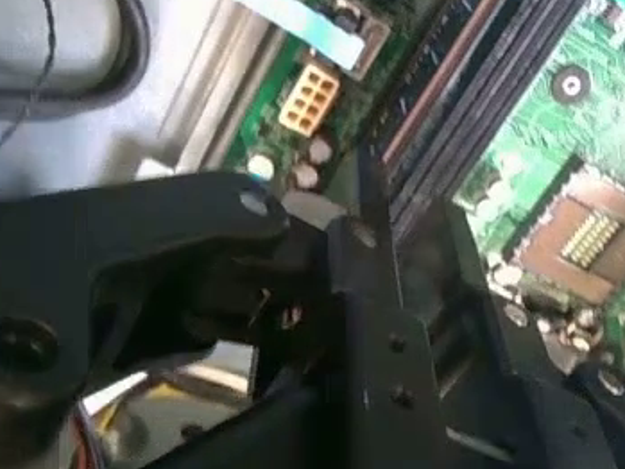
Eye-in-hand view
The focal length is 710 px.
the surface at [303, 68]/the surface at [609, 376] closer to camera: The surface at [609, 376]
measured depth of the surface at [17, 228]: 8.3cm
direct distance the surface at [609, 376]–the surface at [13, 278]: 9.0cm
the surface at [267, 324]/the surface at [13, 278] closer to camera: The surface at [13, 278]
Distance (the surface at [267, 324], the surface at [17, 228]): 4.0cm
